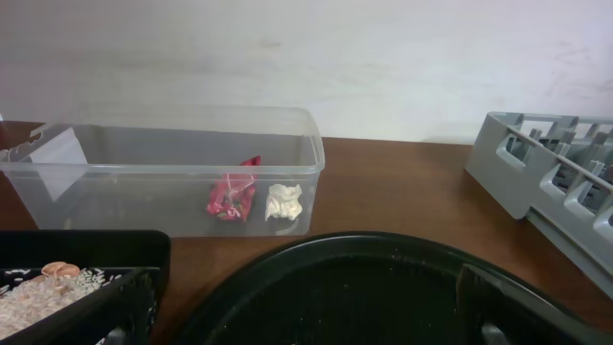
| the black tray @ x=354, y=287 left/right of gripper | Right |
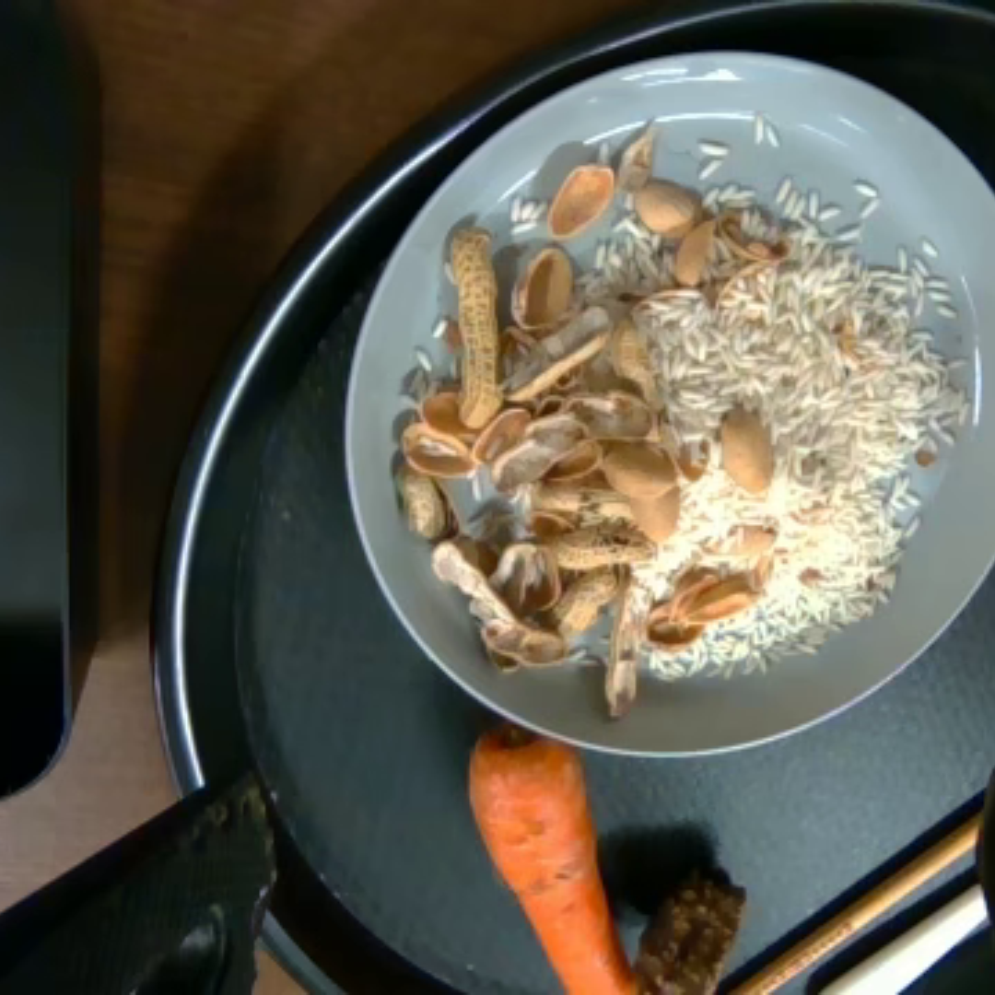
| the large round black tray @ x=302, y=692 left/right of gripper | Left |
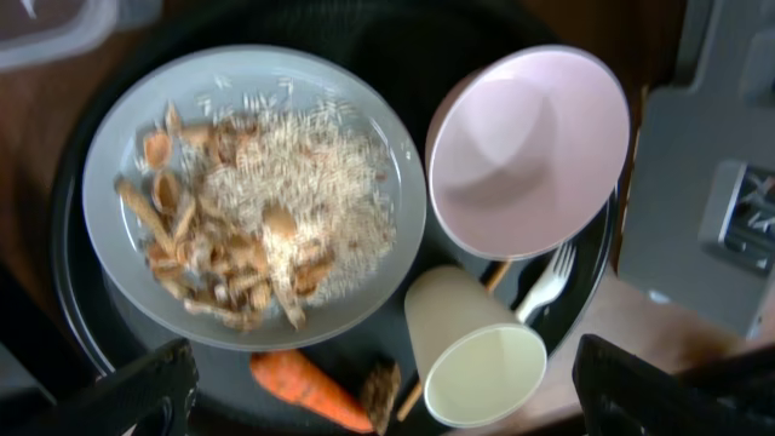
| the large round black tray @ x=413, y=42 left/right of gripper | Right |
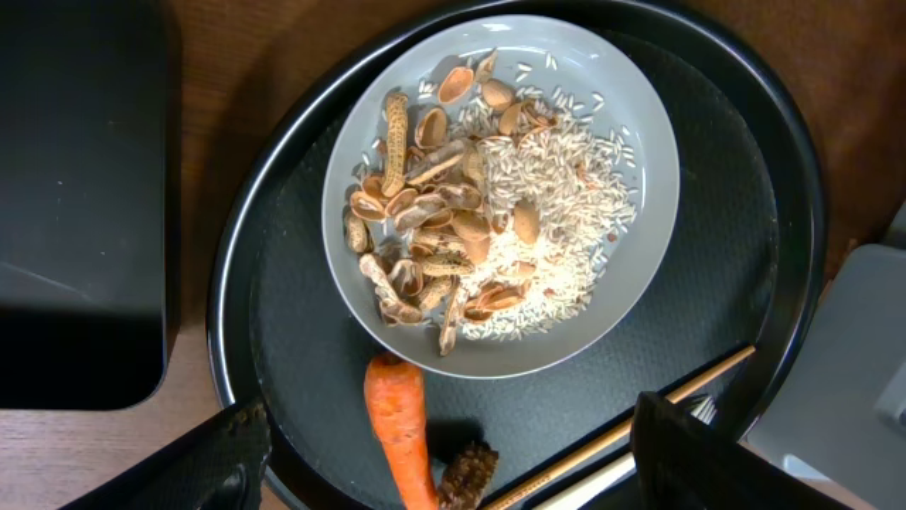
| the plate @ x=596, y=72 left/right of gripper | Right |
